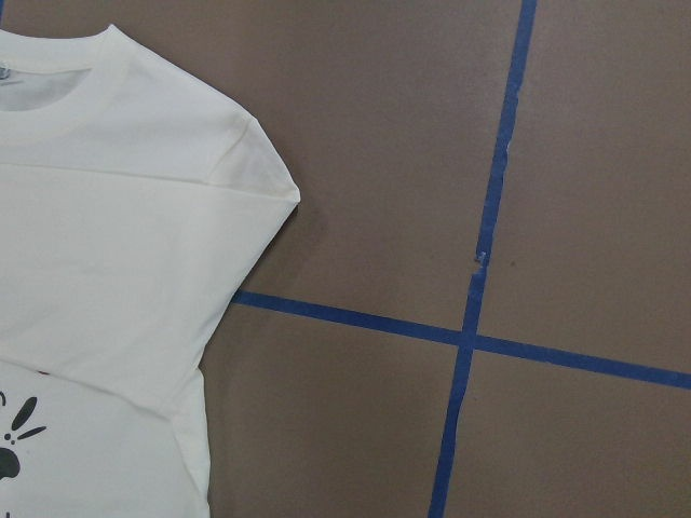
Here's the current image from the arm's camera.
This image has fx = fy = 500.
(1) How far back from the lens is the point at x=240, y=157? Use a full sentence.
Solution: The image puts the point at x=240, y=157 at a depth of 36.6 cm.
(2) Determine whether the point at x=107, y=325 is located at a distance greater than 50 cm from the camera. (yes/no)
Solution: no
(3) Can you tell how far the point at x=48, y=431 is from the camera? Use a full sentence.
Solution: The z-distance from the camera to the point at x=48, y=431 is 36.4 cm.
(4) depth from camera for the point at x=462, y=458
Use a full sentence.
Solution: In camera coordinates, the point at x=462, y=458 has a depth of 34.0 cm.
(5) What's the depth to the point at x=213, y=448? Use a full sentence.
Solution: From the lens, the point at x=213, y=448 is about 35.9 cm away.
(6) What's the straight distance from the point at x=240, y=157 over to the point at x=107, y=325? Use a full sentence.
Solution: The point at x=240, y=157 and the point at x=107, y=325 sit about 15.7 cm from each other.
